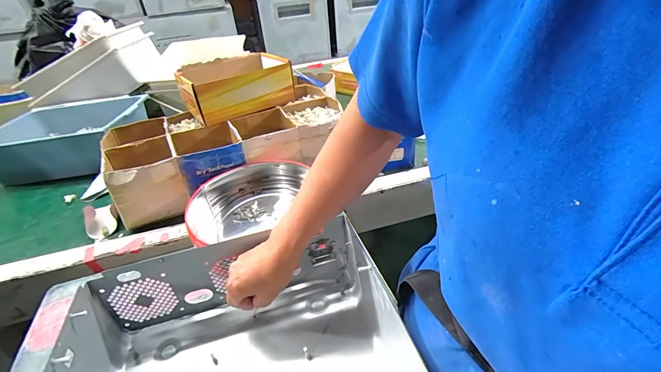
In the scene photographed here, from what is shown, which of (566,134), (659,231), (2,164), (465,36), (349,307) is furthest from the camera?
(2,164)

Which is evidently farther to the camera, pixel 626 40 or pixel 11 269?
pixel 11 269

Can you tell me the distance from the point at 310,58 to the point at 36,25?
3.302ft

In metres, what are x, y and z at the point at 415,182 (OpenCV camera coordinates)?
(0.175, -0.007, 0.688)

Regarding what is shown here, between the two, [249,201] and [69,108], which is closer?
[249,201]

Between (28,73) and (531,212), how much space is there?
1.330m

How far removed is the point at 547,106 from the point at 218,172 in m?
0.601

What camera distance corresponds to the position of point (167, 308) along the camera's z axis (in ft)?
1.486

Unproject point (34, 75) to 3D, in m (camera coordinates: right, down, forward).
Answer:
(-0.869, -0.325, 0.982)

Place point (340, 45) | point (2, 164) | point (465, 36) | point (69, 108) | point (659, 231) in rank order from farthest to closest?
point (340, 45) > point (69, 108) > point (2, 164) > point (465, 36) > point (659, 231)

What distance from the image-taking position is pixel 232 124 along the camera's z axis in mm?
731

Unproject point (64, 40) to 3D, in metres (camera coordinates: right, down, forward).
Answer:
(-0.764, -0.417, 0.960)

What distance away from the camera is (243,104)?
74.8 centimetres

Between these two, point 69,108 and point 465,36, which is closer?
point 465,36

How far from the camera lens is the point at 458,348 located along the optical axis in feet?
0.865

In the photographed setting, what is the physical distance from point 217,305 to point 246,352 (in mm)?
89

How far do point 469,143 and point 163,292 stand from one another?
0.424m

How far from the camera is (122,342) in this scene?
437 mm

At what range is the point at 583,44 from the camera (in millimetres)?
135

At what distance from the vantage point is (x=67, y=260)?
1.902ft

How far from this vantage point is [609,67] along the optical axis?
13.0cm

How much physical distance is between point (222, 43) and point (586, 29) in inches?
50.89

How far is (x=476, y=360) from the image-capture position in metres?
0.253
